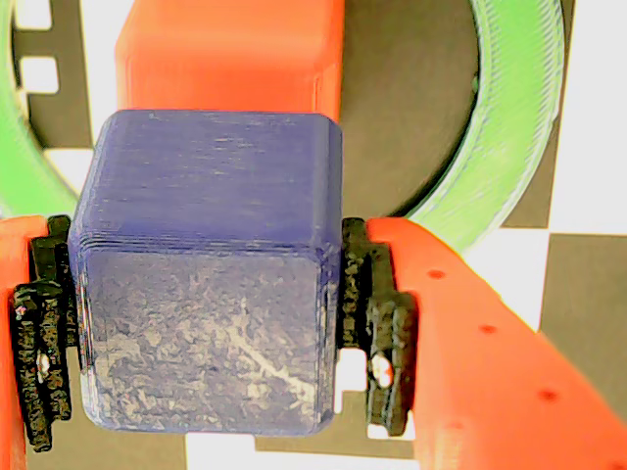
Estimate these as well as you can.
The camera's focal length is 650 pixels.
The 3D distance between point x=426, y=120 and point x=503, y=35 comes to 1.2 centimetres.
The direct distance between point x=577, y=62 and point x=412, y=186 works out to 2.3 centimetres.
Point x=591, y=235 and point x=468, y=49 sit about 2.7 centimetres from each other.
Seen from the camera, point x=468, y=49 lies at a depth of 6.9 centimetres.
Point x=503, y=35 sits 6.8 centimetres from the camera.
